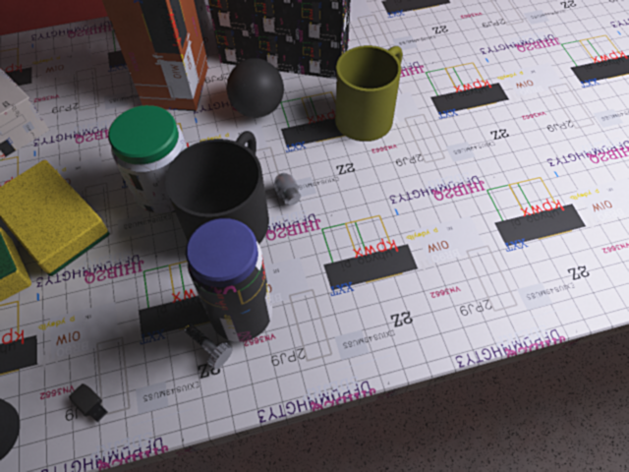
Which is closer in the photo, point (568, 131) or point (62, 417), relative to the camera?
point (62, 417)

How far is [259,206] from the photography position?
0.544 metres

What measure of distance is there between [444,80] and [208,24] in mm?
319

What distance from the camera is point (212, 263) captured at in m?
0.428

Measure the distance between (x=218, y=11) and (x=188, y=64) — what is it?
76mm

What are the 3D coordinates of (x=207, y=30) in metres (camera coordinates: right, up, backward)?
(-0.143, 0.274, -0.757)

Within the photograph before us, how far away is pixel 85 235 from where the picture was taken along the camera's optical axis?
56.8 cm

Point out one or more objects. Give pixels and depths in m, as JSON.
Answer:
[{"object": "mug", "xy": [368, 105], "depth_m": 0.606}, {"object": "plug", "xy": [287, 188], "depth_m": 0.601}]

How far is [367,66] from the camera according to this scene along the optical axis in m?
0.644

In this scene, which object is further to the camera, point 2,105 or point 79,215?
point 2,105

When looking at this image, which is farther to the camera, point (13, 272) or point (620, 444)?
point (620, 444)

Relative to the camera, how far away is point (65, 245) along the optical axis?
0.557 metres

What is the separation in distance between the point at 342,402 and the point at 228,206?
0.239 meters

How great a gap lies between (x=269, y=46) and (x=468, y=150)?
0.878 feet

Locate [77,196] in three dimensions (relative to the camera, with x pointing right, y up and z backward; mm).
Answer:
(-246, 41, -586)

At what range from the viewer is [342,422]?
128.3cm

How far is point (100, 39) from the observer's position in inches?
29.55

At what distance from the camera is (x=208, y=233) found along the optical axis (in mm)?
442
